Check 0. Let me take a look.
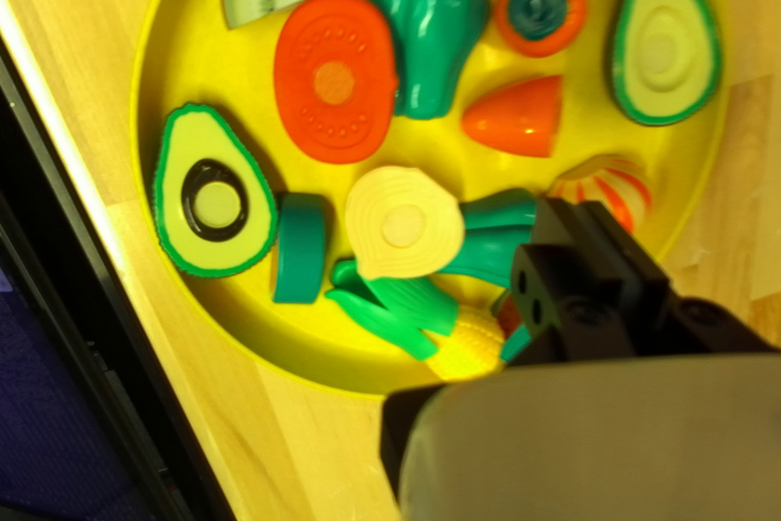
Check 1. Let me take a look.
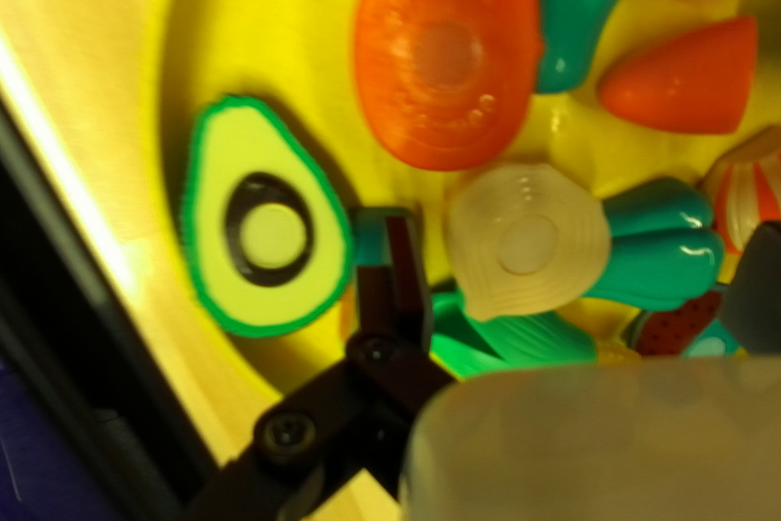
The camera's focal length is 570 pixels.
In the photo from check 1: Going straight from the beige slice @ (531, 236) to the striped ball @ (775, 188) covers 89mm.
